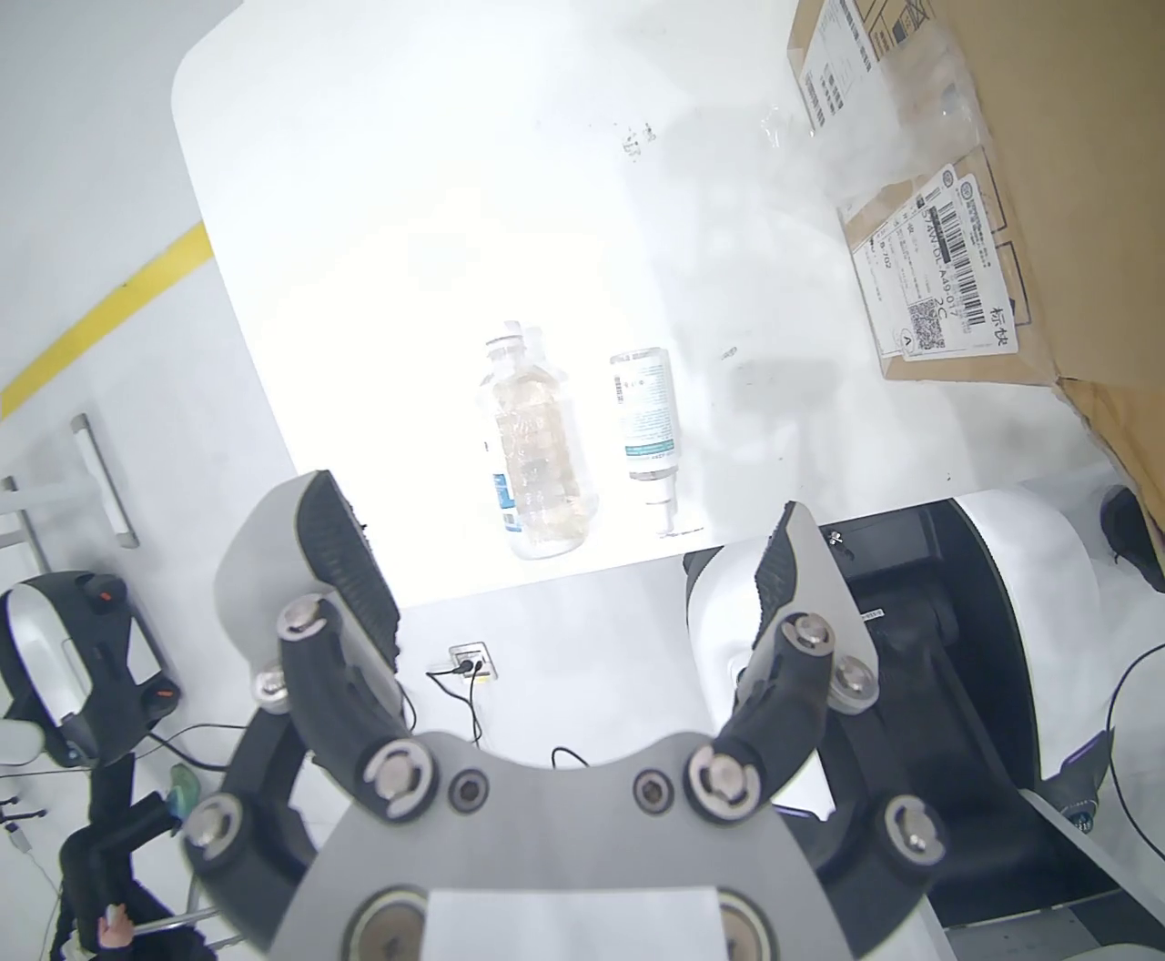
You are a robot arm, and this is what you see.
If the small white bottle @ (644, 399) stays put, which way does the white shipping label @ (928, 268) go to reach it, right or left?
left

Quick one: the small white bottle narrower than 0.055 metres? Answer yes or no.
Yes

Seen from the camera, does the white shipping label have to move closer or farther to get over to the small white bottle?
farther

